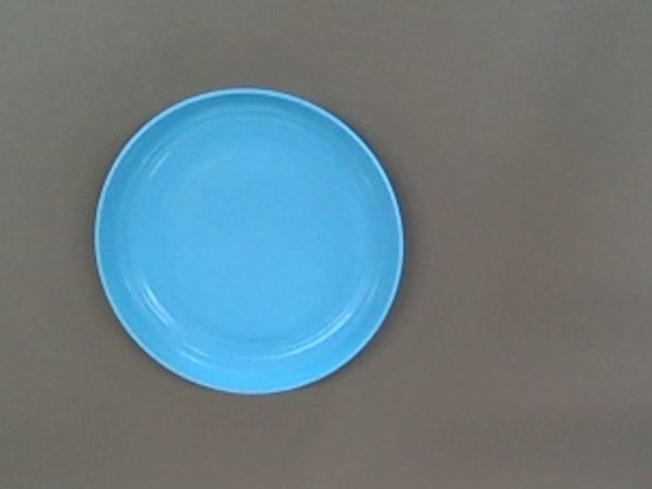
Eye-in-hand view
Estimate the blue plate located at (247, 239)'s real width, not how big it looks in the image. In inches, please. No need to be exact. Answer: 8 inches
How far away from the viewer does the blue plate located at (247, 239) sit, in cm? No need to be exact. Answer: 56 centimetres
